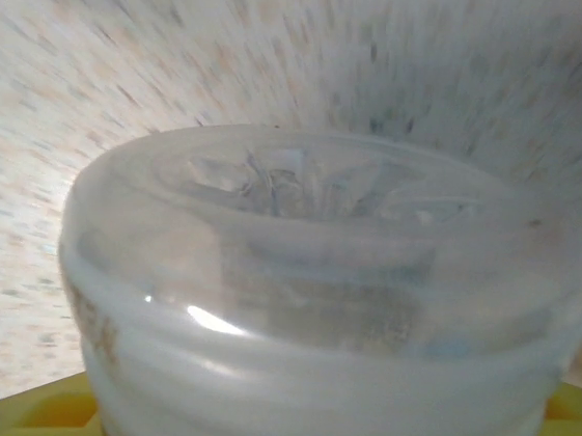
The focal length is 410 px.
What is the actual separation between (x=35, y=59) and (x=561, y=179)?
0.172m

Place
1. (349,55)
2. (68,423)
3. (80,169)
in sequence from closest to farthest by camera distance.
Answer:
1. (68,423)
2. (349,55)
3. (80,169)

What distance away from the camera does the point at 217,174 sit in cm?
13.3

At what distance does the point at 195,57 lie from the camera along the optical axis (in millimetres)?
127

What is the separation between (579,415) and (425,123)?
0.085 metres

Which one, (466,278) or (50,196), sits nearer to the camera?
(466,278)

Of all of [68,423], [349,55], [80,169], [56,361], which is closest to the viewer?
[68,423]

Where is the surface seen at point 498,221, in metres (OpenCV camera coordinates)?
(0.066, 0.001, 0.129)

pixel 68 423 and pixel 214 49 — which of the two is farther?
pixel 214 49

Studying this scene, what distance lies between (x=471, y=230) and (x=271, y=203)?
6.4 centimetres

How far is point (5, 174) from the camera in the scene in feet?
0.478

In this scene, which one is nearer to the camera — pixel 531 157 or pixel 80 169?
pixel 531 157

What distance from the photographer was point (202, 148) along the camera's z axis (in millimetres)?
134

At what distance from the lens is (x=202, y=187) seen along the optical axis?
133mm

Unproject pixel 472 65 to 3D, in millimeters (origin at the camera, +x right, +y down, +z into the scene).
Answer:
(53, -44, 117)

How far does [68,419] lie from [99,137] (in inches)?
3.80

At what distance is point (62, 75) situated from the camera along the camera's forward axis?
0.439ft

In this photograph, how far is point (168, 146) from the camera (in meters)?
0.135

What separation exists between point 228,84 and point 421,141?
0.205 ft

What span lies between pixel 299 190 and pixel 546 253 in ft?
0.266

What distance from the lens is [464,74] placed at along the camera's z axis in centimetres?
11.8

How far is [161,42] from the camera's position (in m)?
0.127

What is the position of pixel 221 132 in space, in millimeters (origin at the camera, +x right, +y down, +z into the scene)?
(-23, -28, 132)
